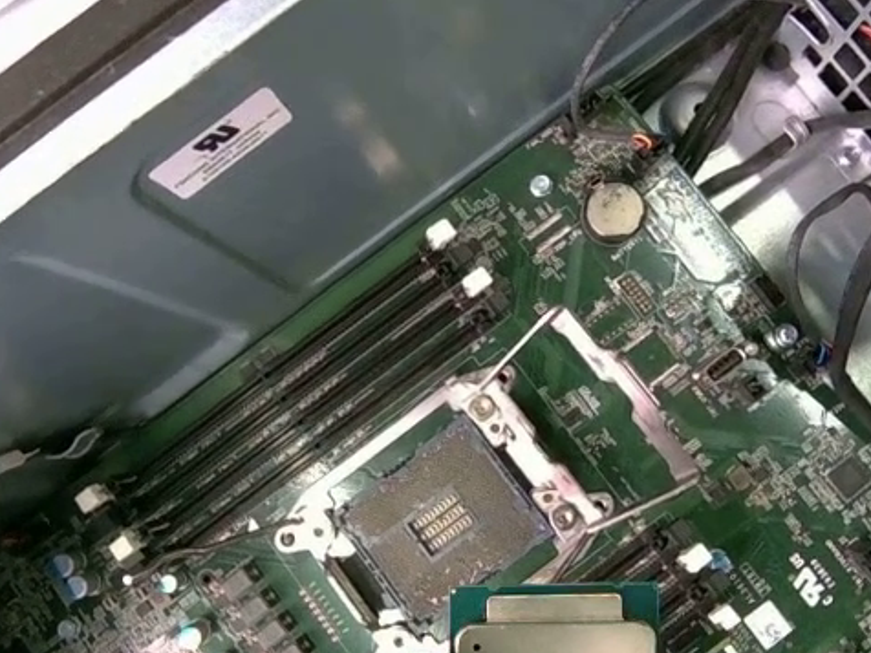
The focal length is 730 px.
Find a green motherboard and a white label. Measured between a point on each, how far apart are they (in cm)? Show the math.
Green motherboard: pixel (785, 553), depth ≈ 24.8 cm
White label: pixel (236, 136), depth ≈ 15.1 cm
Offset across the image ≈ 18.9 cm
Depth offset = 24.8 - 15.1 = 9.7 cm
Straight-line distance = sqrt(offset across the image^2 + depth offset^2) = sqrt(18.9^2 + 9.7^2) = 21.2 cm
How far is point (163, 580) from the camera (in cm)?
24.6
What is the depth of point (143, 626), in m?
0.254
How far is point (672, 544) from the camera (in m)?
0.232
